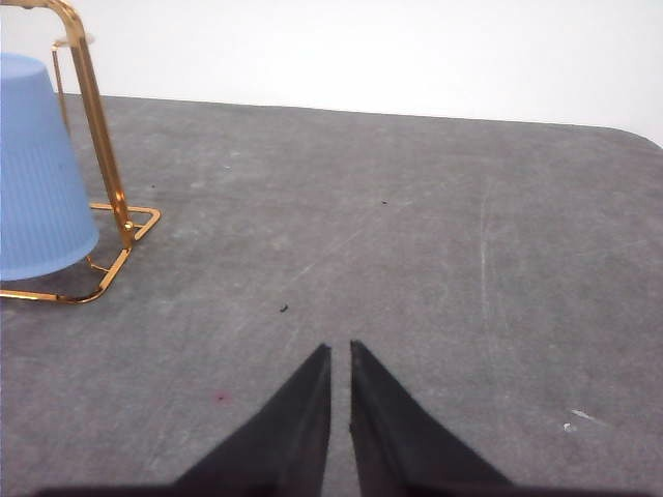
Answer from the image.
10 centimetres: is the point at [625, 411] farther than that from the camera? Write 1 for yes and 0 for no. 1
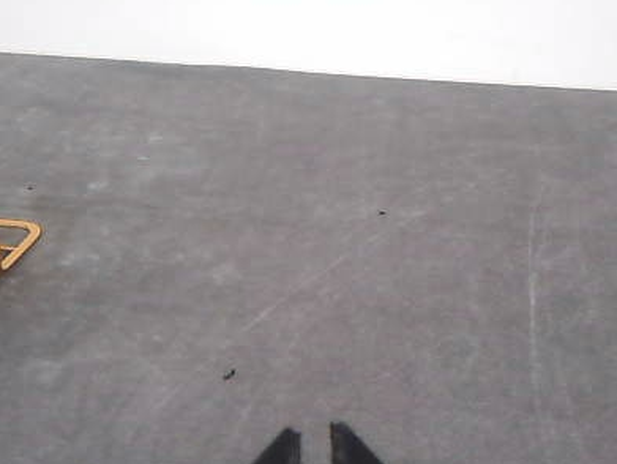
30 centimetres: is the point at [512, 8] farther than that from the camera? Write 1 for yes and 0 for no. 1
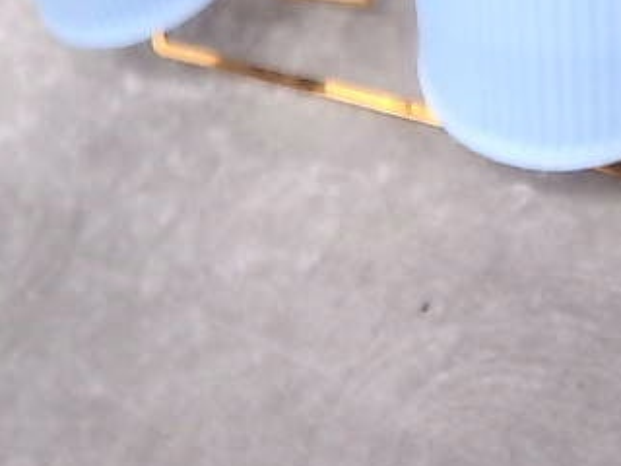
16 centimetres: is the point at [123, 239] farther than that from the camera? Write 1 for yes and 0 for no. 1
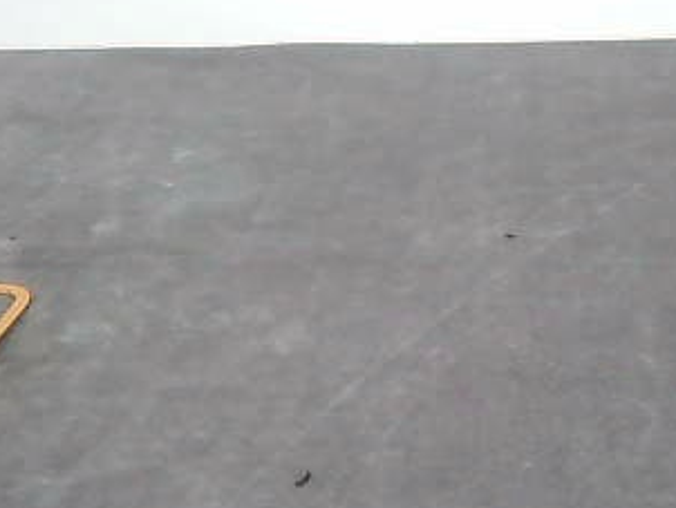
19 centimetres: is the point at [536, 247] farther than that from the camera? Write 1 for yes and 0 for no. 1
